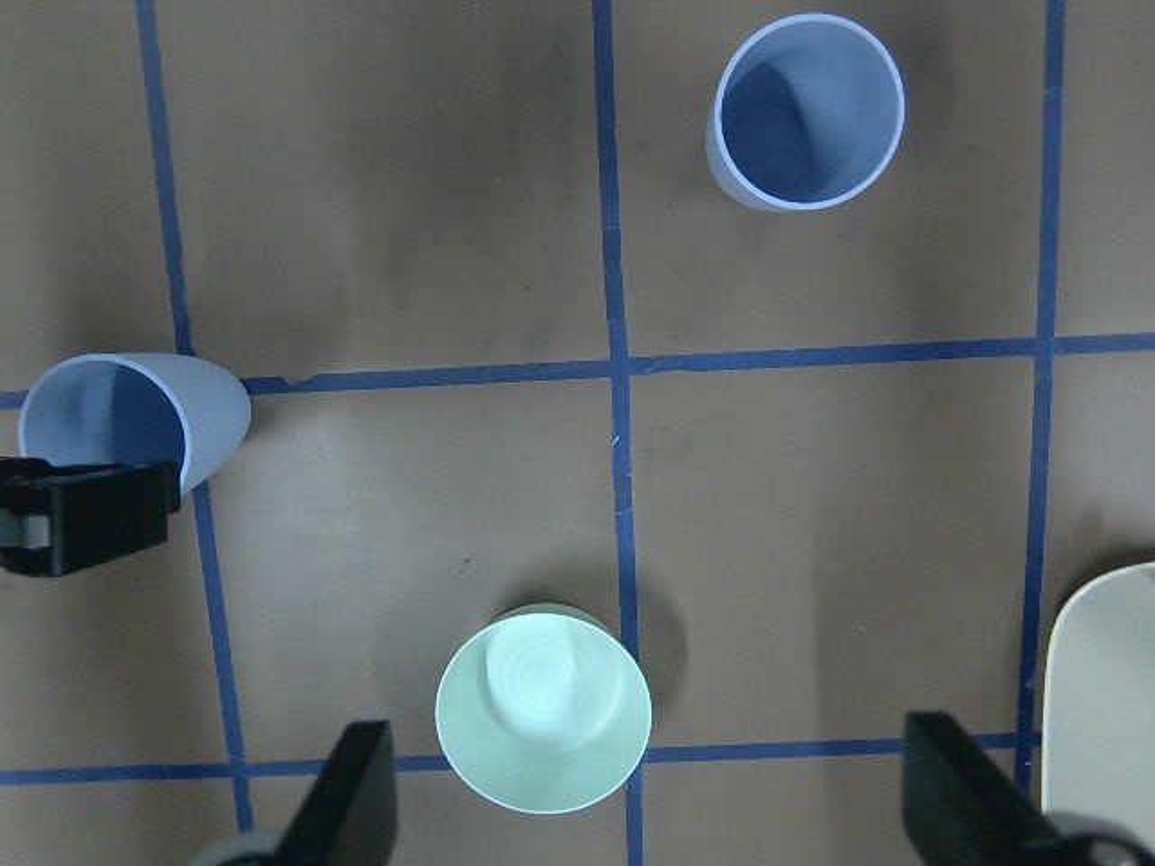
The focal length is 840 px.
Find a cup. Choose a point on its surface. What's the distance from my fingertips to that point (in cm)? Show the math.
Where the fingertips would meet: pixel (643, 737), depth ≈ 16.0 cm
Cup: pixel (134, 406), depth ≈ 44.6 cm
Forward = object depth - fingertip depth = 44.6 - 16.0 = 28.6 cm
Right of the fingertips ≈ -24.9 cm
Down from the fingertips ≈ -7.3 cm
Total distance = √(forward² + right² + down²) = √(28.6² + (-24.9)² + (-7.3)²) = 38.6 cm
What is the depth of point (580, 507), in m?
0.487
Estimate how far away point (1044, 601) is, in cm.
49.2
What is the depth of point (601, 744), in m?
0.493
